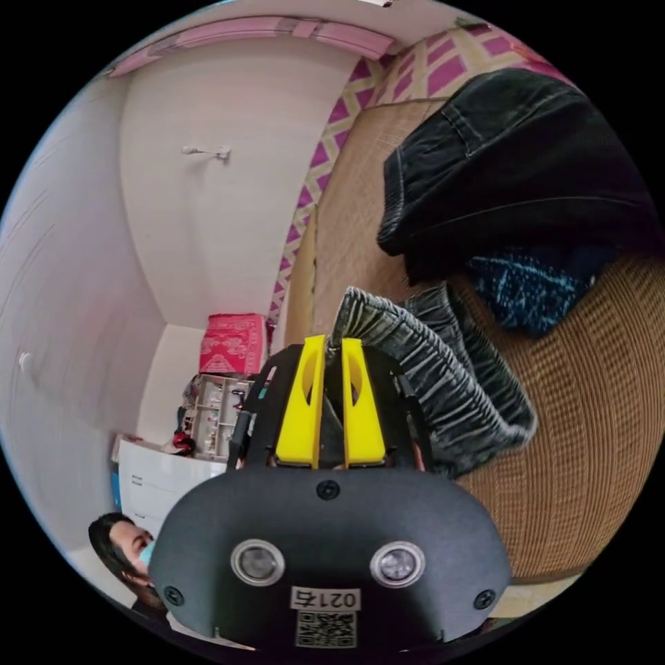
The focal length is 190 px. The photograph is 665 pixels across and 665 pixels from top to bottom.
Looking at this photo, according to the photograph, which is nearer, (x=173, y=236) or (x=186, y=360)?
(x=173, y=236)

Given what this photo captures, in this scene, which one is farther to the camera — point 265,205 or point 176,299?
point 176,299

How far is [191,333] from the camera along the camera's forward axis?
4364 millimetres

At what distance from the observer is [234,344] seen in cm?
392.4

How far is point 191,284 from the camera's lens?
331.4 cm

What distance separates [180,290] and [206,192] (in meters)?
2.317

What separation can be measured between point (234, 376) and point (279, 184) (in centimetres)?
369.4

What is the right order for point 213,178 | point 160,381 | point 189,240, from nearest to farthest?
point 213,178 → point 189,240 → point 160,381

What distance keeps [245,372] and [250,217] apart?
2.890m

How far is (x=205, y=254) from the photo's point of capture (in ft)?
9.214

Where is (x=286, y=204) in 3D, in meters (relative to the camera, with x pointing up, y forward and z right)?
(1.752, 2.312, -0.626)

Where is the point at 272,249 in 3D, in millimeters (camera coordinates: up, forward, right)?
(1339, 2937, -979)

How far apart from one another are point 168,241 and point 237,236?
134.3cm

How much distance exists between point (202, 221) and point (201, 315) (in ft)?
8.217

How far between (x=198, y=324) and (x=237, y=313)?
1.320m

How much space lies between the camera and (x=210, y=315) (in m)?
4.132

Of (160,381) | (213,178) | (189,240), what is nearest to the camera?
(213,178)

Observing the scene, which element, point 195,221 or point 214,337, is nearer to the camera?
point 195,221

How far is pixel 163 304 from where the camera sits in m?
3.652

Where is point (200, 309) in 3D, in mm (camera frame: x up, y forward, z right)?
(544, 3931, -3073)

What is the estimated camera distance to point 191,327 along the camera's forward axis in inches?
175.59

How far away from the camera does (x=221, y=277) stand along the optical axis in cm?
329.4

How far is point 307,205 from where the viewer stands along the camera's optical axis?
233.8 cm
